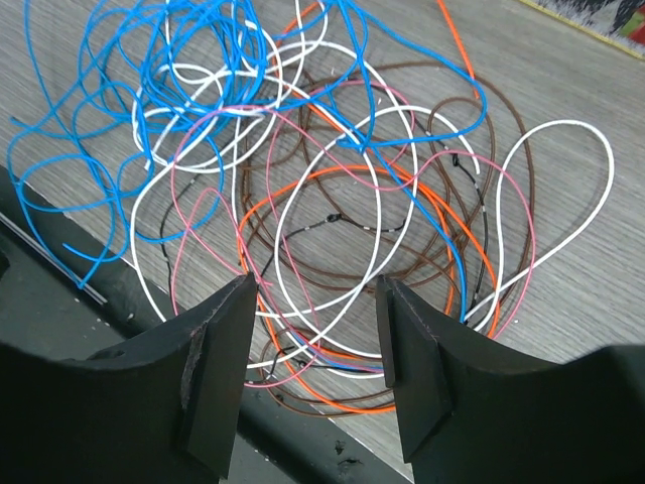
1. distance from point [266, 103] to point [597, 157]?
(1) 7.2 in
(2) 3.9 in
1
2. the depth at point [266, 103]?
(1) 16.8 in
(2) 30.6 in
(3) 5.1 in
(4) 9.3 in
4
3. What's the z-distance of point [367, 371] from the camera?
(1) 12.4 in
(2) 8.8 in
2
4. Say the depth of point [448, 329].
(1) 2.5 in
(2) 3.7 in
2
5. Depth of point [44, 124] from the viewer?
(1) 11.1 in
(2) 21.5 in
1
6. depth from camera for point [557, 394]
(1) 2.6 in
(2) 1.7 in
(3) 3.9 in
2
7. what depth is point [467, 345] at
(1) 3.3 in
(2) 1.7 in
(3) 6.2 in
1
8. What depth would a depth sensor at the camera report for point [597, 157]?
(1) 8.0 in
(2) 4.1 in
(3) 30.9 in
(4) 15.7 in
1
